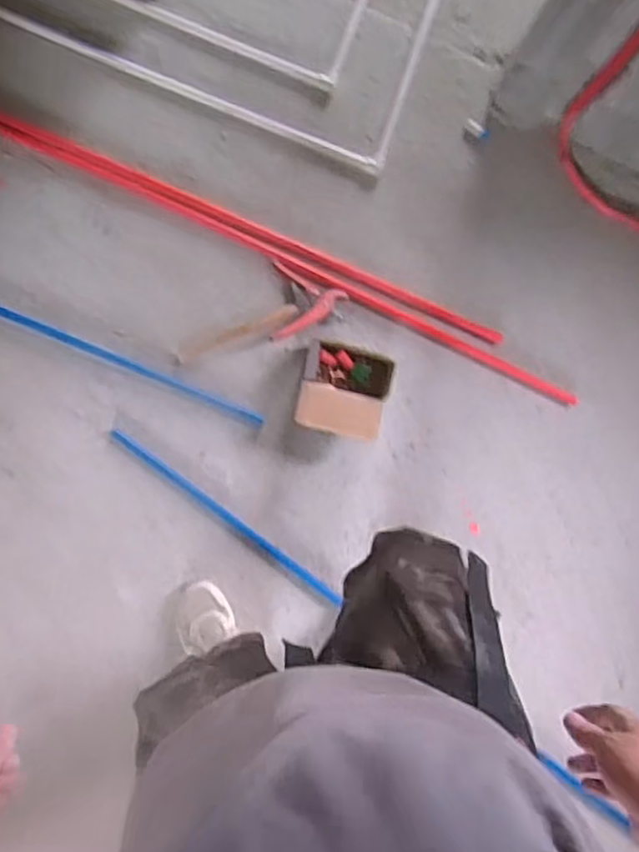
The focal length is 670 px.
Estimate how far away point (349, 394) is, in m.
1.41
